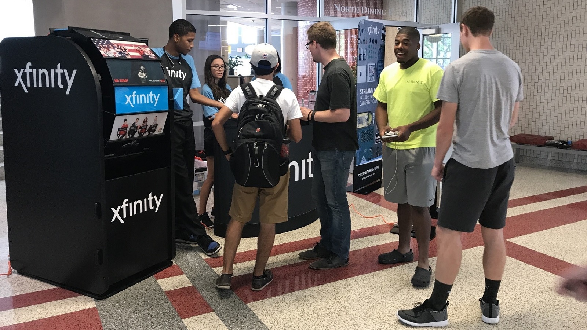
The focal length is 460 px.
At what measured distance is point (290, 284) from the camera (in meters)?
2.95

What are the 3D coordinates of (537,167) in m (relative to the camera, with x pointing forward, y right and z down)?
(7.00, 3.72, 0.04)

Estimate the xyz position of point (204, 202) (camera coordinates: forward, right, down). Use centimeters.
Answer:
(418, -81, 34)

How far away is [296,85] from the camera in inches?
273

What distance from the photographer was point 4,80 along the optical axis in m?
2.85

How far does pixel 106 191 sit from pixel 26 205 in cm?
67

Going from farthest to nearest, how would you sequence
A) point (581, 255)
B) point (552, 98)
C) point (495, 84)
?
point (552, 98)
point (581, 255)
point (495, 84)

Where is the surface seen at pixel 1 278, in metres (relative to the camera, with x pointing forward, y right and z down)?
(2.99, -1.90, 0.74)

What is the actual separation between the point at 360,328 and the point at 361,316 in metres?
0.14

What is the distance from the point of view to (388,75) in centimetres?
311

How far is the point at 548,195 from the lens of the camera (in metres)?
5.31

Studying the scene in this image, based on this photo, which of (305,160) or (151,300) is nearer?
(151,300)

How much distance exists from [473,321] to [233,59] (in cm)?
458

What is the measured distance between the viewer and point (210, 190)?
4184 millimetres

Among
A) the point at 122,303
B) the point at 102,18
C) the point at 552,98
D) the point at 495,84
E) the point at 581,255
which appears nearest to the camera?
the point at 495,84

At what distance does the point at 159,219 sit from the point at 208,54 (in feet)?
11.1

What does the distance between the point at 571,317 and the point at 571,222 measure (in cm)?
208

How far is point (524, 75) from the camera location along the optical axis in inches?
293

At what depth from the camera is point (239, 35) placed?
6.07 m

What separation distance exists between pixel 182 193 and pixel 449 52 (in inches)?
212

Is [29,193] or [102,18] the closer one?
[29,193]

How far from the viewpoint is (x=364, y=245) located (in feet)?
12.1
